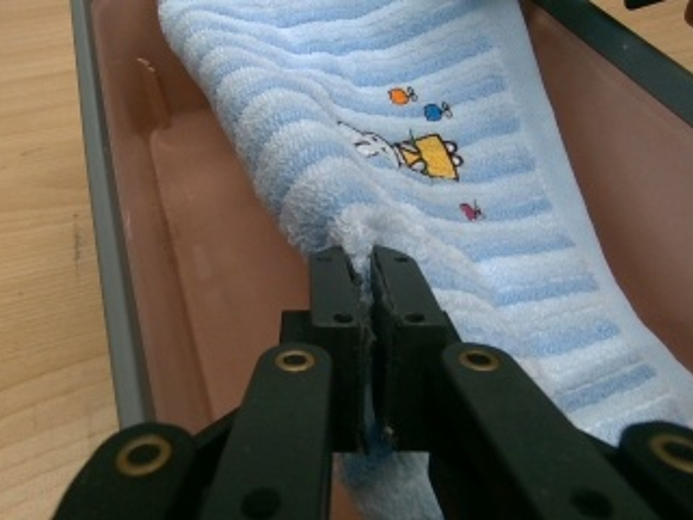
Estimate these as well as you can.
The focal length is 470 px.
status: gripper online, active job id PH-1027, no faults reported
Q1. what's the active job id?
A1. PH-1027

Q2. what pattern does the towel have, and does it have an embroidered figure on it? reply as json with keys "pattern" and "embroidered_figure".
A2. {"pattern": "stripes", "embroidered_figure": true}

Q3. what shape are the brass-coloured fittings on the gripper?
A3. round, like rings

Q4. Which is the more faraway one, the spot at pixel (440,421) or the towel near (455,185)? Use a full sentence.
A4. Of the spot at pixel (440,421) and the towel near (455,185), the more remote from the camera is the towel near (455,185).

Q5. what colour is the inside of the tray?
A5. the inside of the tray is a reddish brown.

